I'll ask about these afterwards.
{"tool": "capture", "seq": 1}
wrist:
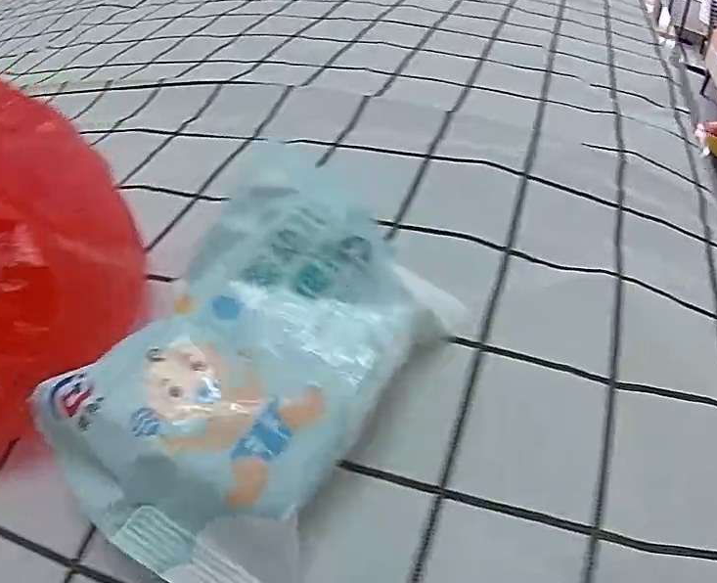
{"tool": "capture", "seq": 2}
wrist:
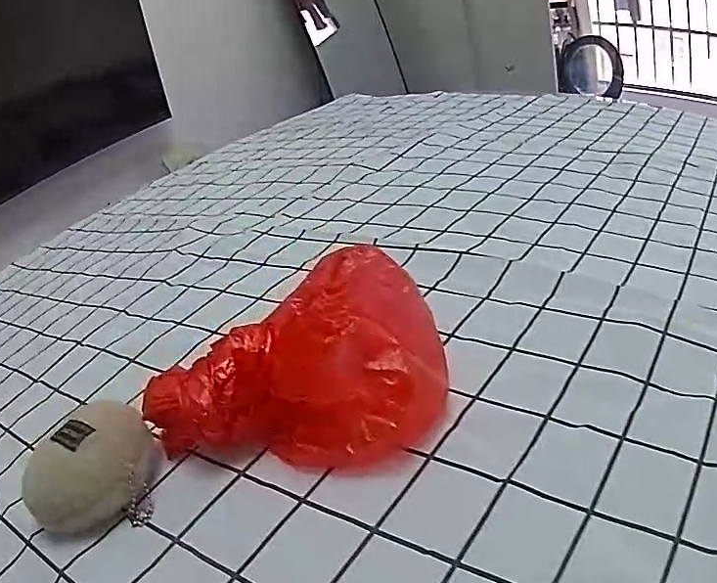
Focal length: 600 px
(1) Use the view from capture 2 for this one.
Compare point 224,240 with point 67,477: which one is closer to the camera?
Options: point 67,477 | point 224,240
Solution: point 67,477
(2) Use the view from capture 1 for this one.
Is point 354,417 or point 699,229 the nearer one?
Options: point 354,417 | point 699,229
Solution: point 354,417
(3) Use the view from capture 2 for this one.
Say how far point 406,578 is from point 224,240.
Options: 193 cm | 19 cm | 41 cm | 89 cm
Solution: 41 cm
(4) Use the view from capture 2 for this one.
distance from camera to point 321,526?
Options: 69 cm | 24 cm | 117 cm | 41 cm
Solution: 24 cm
